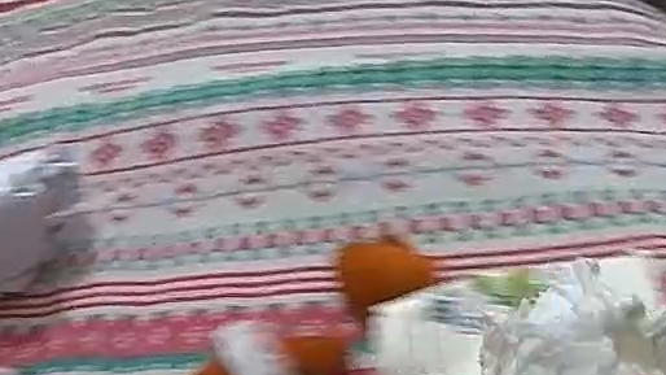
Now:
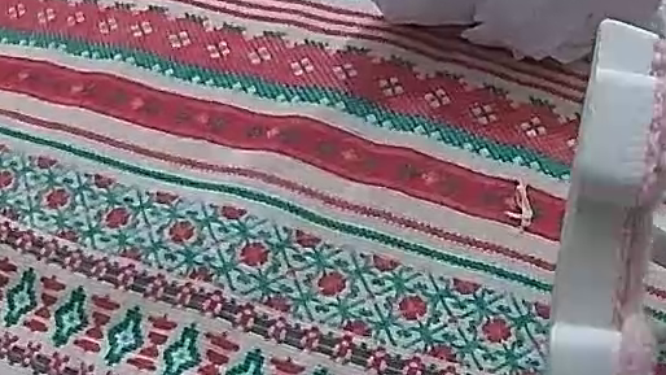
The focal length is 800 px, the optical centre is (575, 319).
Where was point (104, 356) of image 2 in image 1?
out of view
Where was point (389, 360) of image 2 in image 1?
out of view
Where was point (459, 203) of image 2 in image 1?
out of view
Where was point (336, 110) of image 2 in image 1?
out of view
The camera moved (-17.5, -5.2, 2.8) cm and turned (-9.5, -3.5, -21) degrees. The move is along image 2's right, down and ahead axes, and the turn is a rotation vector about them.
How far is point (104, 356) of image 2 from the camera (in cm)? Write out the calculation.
Match in image 1: out of view, so can't triangulate
Estimated depth ≈ 17.5 cm
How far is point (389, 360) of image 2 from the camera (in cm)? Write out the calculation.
Match in image 1: out of view, so can't triangulate
Estimated depth ≈ 19.0 cm
